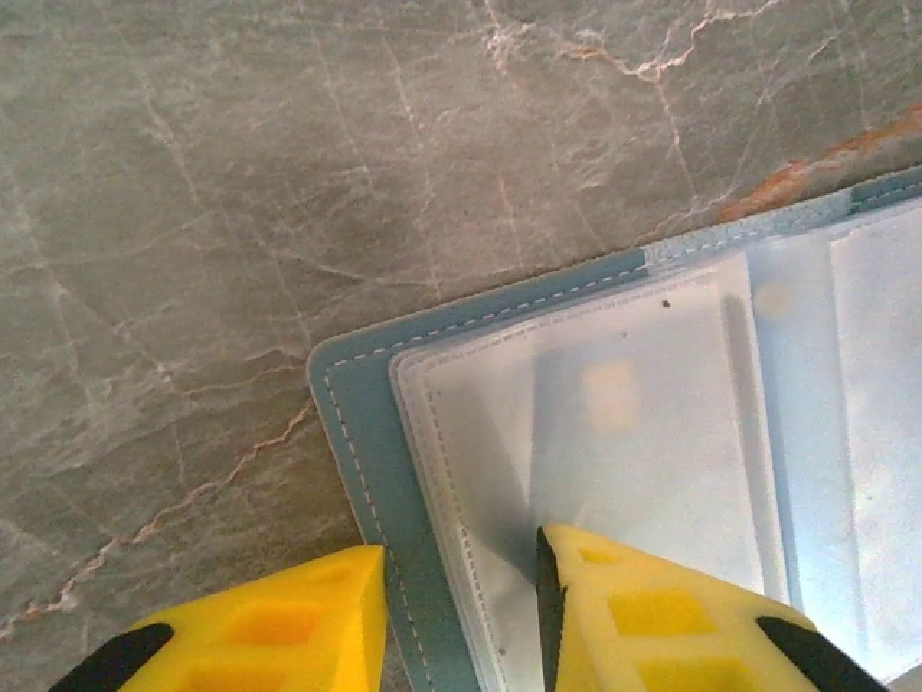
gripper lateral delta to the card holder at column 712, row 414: right by 4.5 cm
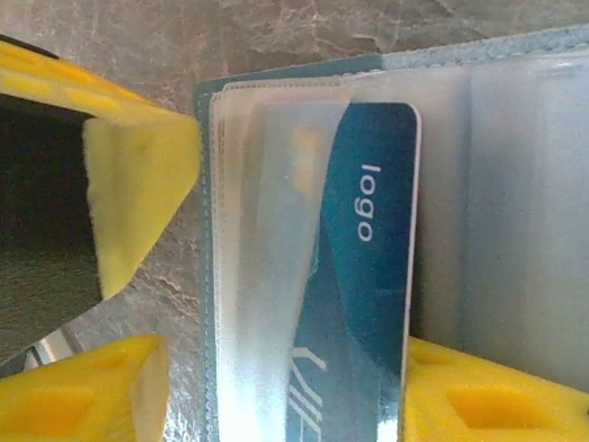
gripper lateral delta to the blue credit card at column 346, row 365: right by 1.3 cm
